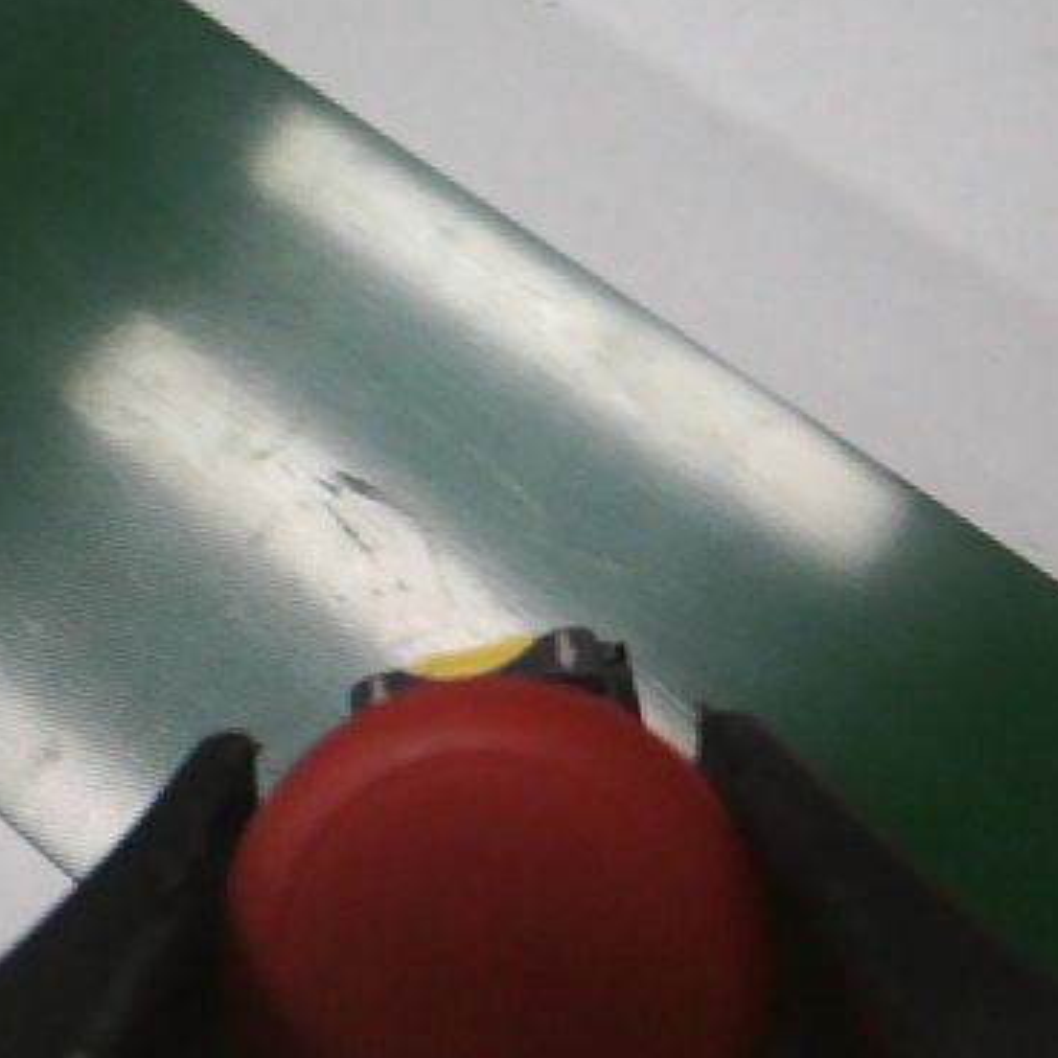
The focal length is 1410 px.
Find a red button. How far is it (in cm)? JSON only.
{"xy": [498, 930], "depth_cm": 8.4}
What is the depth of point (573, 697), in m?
0.093
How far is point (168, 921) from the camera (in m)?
0.083
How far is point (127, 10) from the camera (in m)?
0.298
